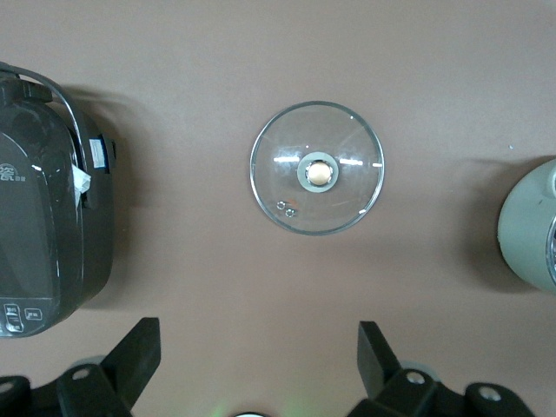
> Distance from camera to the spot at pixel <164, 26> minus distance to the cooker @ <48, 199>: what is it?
0.141 m.
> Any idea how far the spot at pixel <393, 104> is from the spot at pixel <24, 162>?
0.562 m.
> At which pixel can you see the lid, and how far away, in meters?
<317, 168>, 0.560 m
